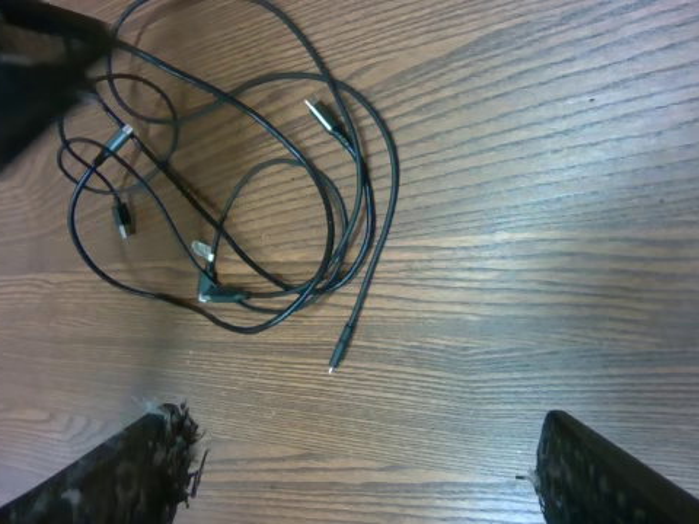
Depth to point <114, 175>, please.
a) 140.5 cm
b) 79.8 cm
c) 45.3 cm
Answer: c) 45.3 cm
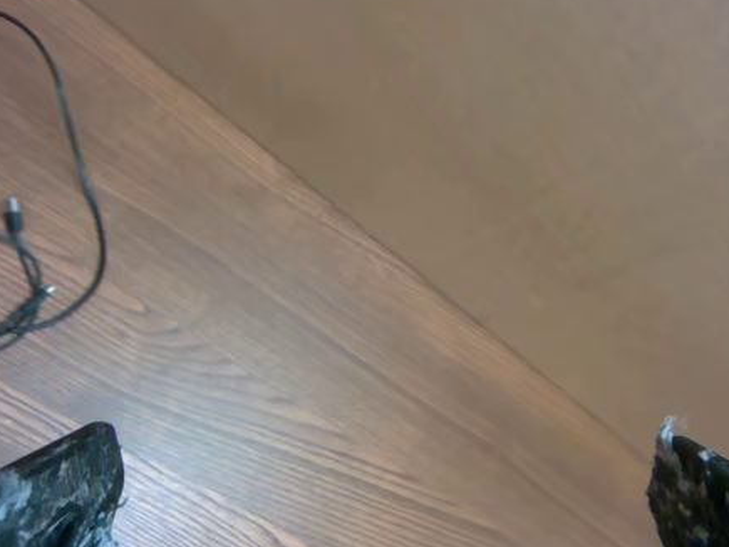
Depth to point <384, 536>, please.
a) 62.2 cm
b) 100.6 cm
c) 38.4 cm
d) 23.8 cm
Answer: a) 62.2 cm
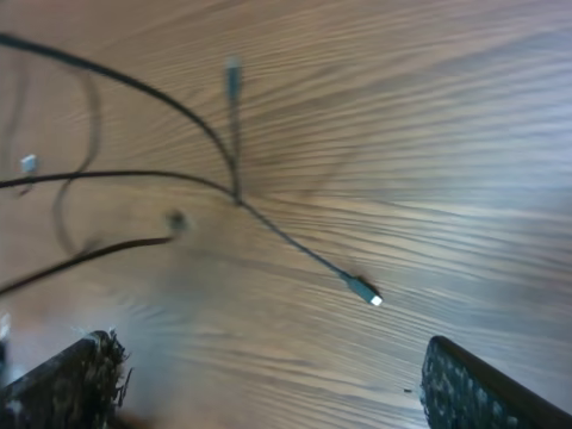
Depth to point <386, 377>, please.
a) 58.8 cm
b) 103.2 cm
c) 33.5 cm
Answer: c) 33.5 cm
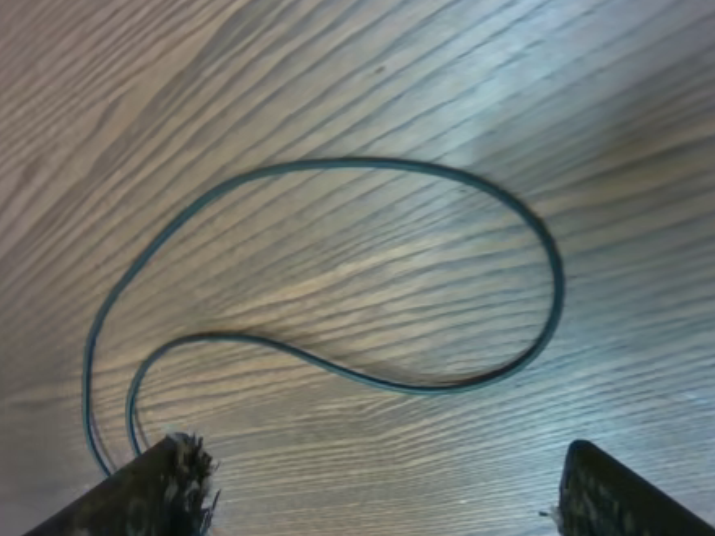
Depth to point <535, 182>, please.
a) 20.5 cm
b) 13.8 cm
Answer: a) 20.5 cm
